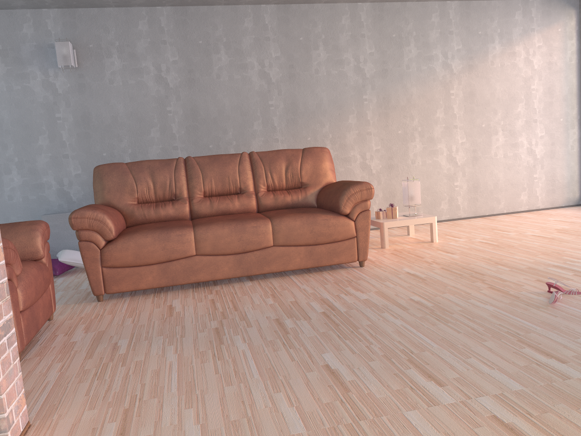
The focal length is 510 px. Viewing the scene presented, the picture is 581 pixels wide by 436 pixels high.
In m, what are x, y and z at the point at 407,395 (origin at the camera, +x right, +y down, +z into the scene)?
(0.41, 0.63, 1.80)

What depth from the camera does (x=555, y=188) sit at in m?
6.18

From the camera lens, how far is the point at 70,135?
16.2 feet

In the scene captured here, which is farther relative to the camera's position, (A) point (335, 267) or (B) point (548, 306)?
(A) point (335, 267)

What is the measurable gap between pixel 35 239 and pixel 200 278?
111cm

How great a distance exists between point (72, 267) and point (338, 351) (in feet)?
11.0

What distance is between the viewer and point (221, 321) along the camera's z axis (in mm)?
2836

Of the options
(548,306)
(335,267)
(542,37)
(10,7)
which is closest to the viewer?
(548,306)

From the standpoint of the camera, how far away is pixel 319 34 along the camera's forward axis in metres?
5.38

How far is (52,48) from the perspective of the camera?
4845mm

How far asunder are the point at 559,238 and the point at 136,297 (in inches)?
138

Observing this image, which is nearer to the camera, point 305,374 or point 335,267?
point 305,374

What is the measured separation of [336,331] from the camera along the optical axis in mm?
2524

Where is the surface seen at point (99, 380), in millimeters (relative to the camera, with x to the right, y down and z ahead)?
(-813, 693, 2158)

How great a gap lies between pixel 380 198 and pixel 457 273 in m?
2.32

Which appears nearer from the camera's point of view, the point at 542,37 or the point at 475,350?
the point at 475,350

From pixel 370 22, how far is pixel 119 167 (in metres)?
3.13

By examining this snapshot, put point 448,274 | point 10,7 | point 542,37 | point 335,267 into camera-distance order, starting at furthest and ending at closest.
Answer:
point 542,37, point 10,7, point 335,267, point 448,274

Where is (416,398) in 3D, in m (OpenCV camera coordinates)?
(0.44, 0.63, 1.78)

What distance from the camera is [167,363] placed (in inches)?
90.0

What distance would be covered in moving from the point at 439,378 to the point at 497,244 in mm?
2703

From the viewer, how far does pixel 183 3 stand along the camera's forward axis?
16.3 ft

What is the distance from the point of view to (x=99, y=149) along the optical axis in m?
5.02
